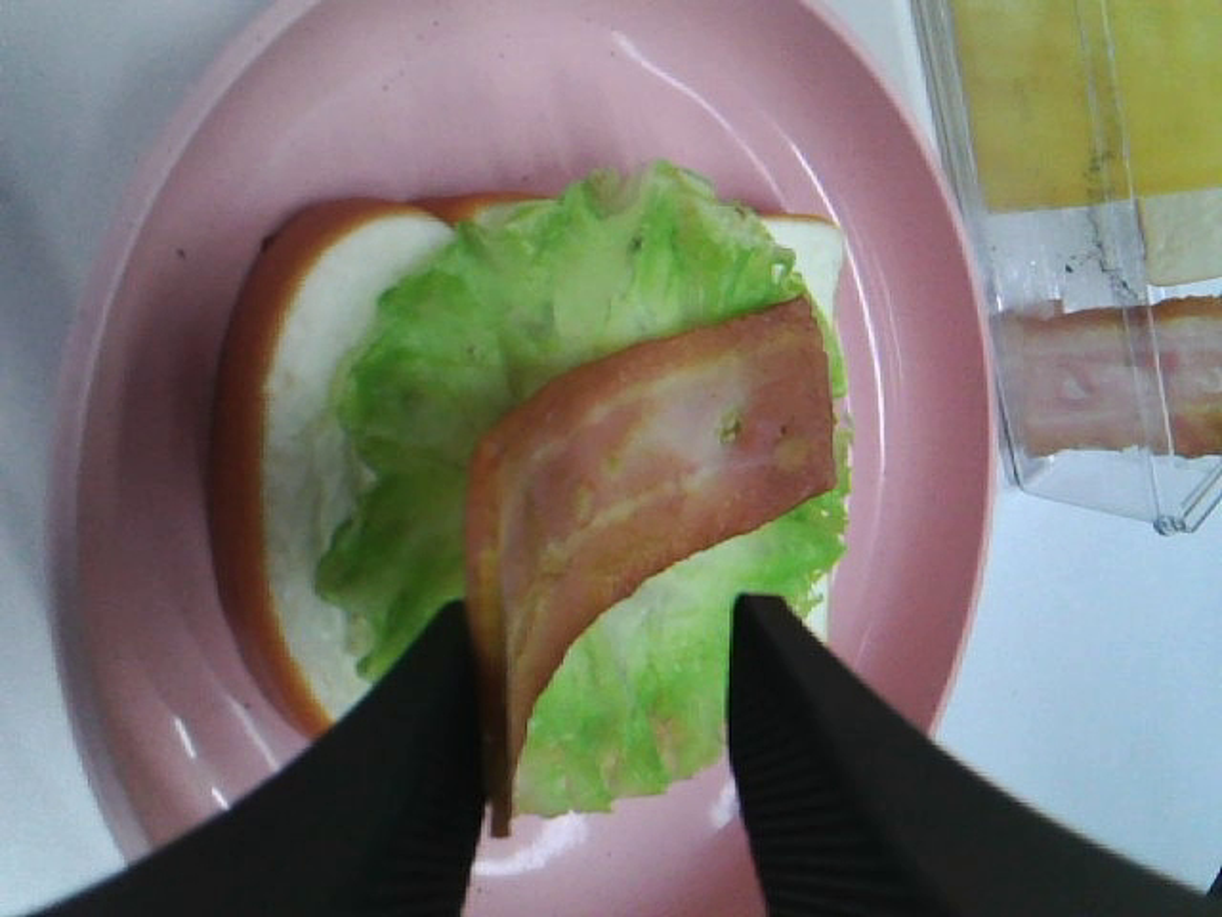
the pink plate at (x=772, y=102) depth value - 8.1 inches
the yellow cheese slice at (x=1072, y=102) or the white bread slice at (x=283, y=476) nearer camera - The white bread slice
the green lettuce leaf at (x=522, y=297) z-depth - 6.2 inches
